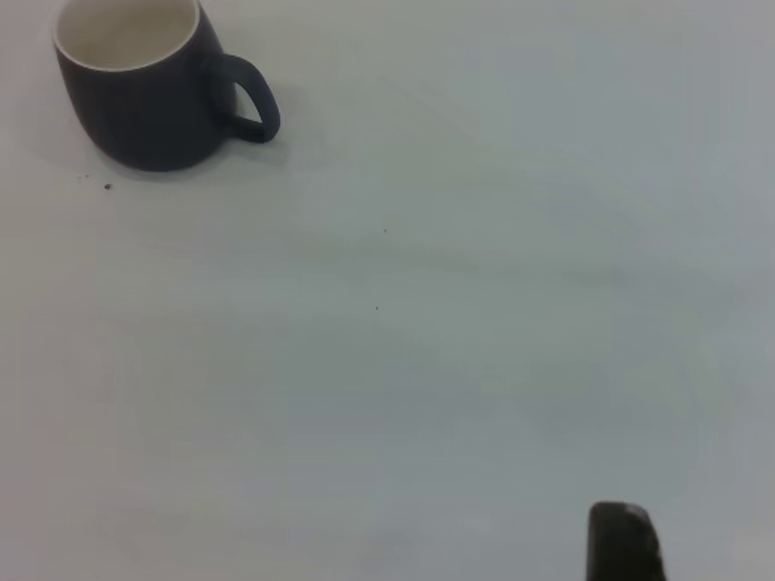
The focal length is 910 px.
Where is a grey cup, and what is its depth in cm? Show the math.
Location: (150, 71)
Edge pixels: (69, 98), (221, 48)
Size in pixels = √((221 - 69)² + (98 - 48)²) = 160 px
Physical size ≈ 9.1 cm
Distance from the camera = focal length · physical size / size in pixels = 910 · 9.1 / 160 = 51.8 cm
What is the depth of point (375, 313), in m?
0.531
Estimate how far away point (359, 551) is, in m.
0.464
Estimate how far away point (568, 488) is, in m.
0.483
